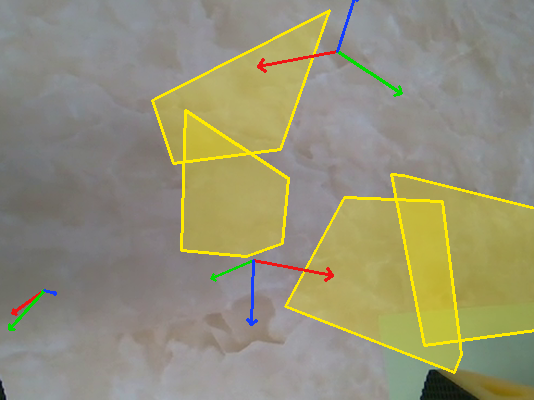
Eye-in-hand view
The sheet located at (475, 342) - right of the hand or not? yes
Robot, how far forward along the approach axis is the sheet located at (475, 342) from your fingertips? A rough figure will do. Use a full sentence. Along where the gripper points, the separation between its tips and the sheet located at (475, 342) is 16 centimeters.
